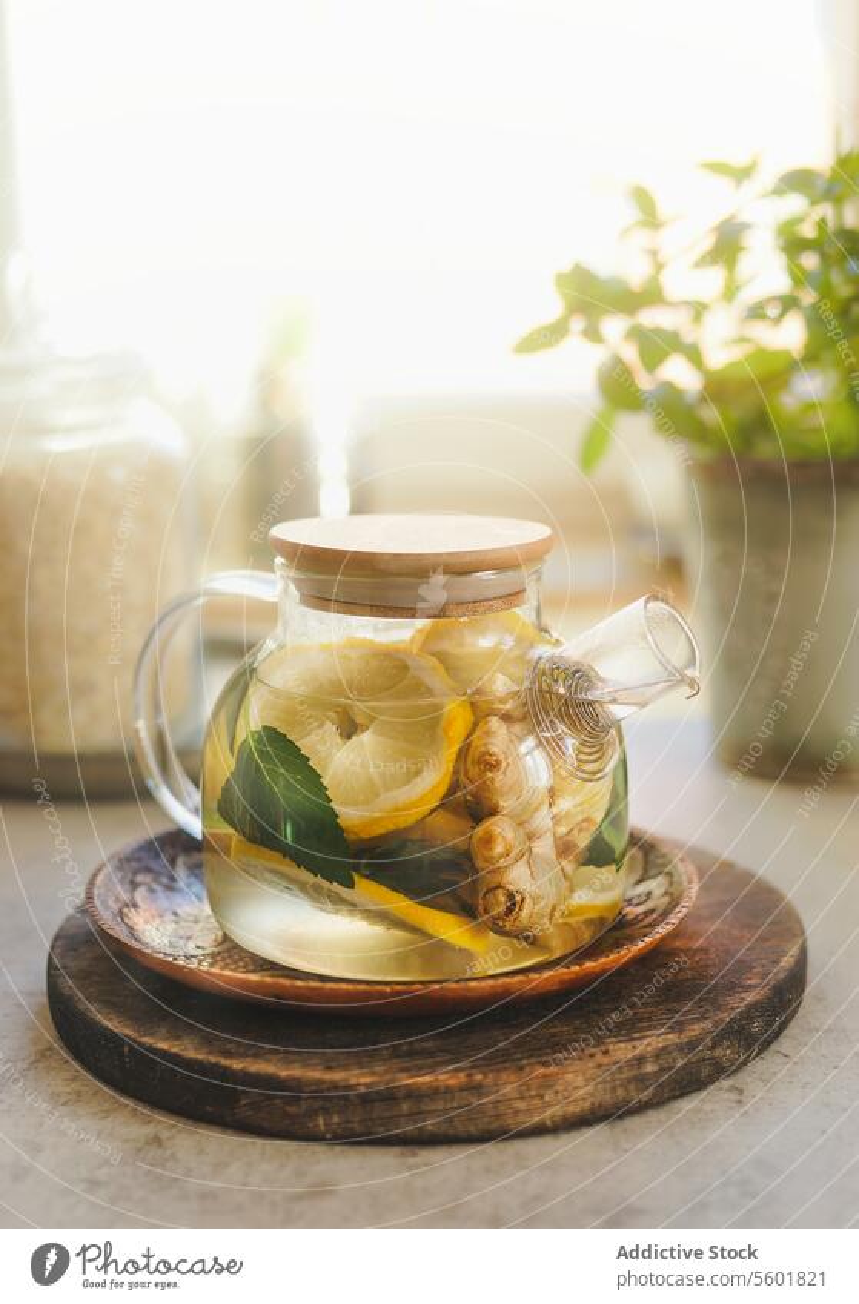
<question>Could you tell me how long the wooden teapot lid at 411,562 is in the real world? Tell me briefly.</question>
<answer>About 80 mm.</answer>
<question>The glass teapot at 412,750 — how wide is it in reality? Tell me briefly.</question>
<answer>About 164 mm across.</answer>
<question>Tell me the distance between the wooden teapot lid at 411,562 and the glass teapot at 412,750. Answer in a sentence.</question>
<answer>That's roughly 56 mm.</answer>
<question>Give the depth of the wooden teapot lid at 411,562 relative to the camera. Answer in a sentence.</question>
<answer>It's about 642 mm away.</answer>
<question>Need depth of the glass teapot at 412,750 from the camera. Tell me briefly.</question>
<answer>647 mm, roughly.</answer>
